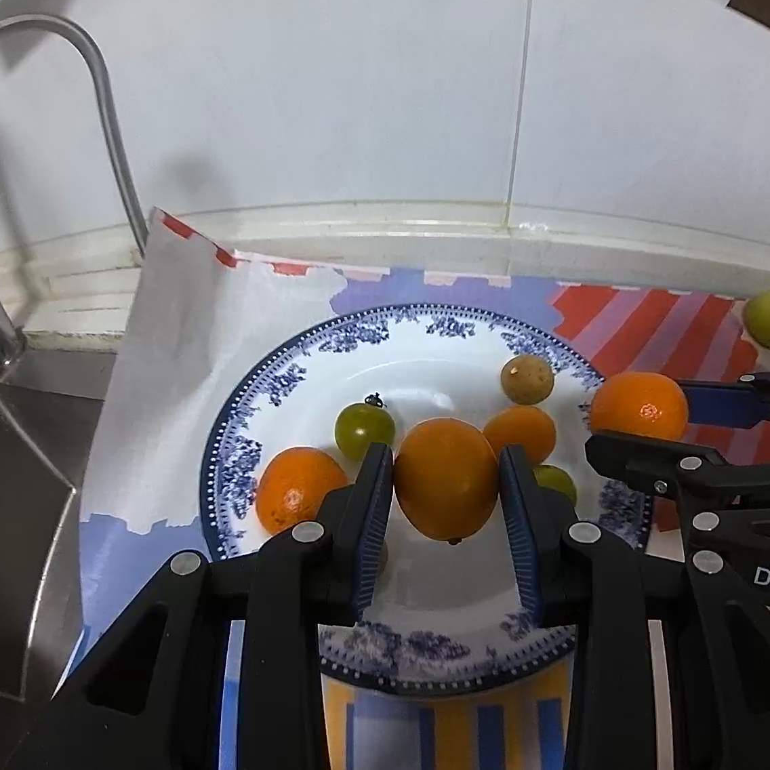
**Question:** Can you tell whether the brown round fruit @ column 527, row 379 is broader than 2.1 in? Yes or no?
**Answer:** No.

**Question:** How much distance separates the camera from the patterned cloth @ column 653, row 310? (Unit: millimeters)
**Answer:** Close to 292 mm.

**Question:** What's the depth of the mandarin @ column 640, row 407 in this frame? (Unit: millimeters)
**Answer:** Looks like 140 mm.

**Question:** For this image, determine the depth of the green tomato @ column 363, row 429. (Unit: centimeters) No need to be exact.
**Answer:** 18 cm or so.

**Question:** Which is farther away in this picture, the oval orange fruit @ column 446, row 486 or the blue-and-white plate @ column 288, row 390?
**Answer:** The farther one is the blue-and-white plate.

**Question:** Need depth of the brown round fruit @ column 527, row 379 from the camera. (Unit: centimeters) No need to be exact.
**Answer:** I'd say 21 cm.

